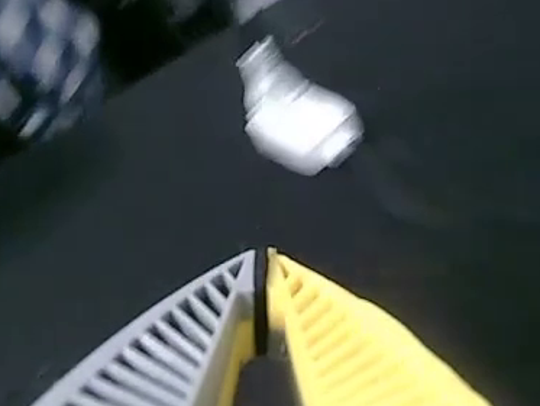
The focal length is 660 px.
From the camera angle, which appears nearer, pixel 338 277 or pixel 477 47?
pixel 338 277

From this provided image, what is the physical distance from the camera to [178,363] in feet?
0.316

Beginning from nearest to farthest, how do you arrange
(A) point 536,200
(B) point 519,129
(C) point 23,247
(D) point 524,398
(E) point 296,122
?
1. (D) point 524,398
2. (A) point 536,200
3. (B) point 519,129
4. (E) point 296,122
5. (C) point 23,247

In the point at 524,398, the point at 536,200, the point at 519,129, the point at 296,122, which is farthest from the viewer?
the point at 296,122

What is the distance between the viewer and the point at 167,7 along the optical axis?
1.579 meters

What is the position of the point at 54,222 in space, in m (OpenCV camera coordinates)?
(-0.120, 0.011, 0.373)

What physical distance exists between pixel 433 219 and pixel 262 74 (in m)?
0.113

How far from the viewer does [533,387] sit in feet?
0.677

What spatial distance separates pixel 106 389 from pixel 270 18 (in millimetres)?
385

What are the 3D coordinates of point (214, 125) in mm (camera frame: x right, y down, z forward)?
(-32, -45, 379)

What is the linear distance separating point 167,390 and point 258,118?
248 millimetres

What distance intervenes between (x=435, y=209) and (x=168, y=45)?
1368mm

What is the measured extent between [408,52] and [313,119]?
0.260 feet

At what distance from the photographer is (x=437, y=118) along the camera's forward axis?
30.8cm

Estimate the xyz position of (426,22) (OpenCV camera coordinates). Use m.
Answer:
(0.090, -0.103, 0.369)

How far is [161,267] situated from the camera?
31.2cm

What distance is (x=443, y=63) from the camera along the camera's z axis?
1.103 feet

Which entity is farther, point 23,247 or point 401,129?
point 23,247

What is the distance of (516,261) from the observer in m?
0.239

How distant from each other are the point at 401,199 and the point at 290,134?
0.067 metres

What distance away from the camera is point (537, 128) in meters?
0.279

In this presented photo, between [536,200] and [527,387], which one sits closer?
[527,387]

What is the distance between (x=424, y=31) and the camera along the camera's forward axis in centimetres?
36.3
